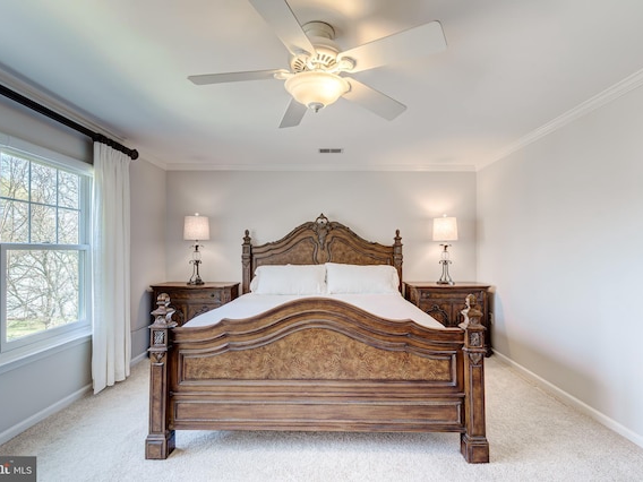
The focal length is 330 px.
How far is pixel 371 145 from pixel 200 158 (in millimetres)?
2115

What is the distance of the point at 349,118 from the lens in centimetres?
286

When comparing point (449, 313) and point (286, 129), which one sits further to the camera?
point (449, 313)

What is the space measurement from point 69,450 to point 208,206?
294cm

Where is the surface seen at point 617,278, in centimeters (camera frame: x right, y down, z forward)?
(212, 27, 240)

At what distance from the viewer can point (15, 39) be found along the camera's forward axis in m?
1.79

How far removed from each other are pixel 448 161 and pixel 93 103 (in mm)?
3750

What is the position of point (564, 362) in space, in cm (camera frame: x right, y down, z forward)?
(209, 104, 288)

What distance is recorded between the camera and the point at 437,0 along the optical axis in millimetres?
1497

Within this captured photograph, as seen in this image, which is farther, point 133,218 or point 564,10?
point 133,218

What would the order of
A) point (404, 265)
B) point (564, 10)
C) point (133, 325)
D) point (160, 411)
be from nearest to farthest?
point (564, 10)
point (160, 411)
point (133, 325)
point (404, 265)

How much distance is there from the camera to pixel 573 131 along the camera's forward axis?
2.79 m

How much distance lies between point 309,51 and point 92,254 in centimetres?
263

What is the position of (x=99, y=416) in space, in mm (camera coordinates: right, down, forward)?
(-1706, 1349, 2555)

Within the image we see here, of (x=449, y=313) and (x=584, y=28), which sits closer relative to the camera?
(x=584, y=28)

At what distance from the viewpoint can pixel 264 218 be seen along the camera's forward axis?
14.6ft

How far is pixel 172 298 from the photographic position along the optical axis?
154 inches

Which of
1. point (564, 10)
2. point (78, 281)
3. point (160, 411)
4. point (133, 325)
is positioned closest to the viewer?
point (564, 10)

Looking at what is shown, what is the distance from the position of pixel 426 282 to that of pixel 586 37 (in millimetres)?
3023

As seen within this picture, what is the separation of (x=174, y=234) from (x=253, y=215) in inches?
42.0

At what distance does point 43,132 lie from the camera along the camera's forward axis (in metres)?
2.57

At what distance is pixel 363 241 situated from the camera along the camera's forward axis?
4.35 meters

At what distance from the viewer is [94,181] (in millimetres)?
2967
